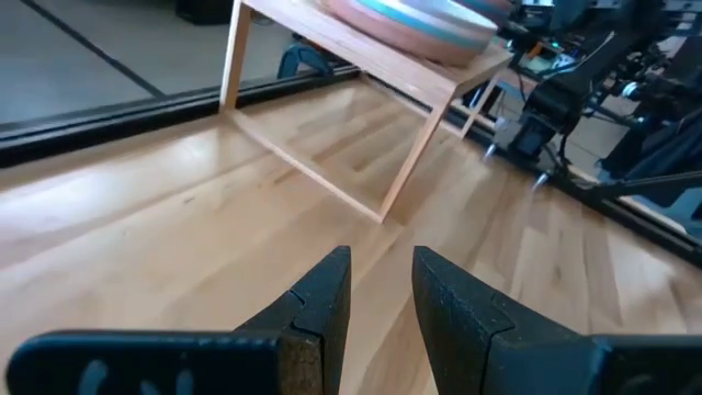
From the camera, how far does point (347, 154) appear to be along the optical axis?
1.629 feet

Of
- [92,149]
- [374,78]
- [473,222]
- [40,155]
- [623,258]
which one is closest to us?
[40,155]

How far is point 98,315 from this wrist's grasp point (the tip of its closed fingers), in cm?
21.6

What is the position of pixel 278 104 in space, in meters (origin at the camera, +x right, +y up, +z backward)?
(-0.114, 0.145, -0.538)

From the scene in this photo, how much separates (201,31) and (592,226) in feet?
11.01

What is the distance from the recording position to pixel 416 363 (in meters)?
0.28

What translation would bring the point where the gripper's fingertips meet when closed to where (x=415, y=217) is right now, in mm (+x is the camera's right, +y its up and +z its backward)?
(65, -2, -323)

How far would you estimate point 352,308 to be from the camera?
297 mm

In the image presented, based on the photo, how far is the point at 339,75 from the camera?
70.0 centimetres

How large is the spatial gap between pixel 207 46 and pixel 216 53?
113 mm

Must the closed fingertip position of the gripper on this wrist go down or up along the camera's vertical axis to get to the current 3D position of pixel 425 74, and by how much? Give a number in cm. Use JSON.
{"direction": "up", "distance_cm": 12.9}

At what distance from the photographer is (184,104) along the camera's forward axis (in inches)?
16.47

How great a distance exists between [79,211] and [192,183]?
0.307 feet

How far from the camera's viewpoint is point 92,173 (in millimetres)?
311

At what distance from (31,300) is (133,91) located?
2190 mm

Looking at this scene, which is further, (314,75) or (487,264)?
(314,75)

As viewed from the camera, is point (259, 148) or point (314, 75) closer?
point (259, 148)

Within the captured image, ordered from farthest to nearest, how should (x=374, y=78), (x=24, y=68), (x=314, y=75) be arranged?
1. (x=24, y=68)
2. (x=374, y=78)
3. (x=314, y=75)

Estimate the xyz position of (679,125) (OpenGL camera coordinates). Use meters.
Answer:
(1.371, 0.314, -1.477)

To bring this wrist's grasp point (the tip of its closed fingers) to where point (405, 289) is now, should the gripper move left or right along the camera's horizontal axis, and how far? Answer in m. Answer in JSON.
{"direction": "right", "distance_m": 0.039}

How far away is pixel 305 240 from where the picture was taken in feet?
1.11

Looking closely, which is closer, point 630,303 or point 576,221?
point 630,303

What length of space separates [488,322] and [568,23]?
46.2cm

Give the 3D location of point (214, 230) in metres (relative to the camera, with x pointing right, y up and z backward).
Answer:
(-0.121, -0.027, -0.310)

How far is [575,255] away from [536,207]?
0.330 feet

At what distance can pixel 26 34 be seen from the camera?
81.91 inches

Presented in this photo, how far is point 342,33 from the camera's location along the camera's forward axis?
332mm
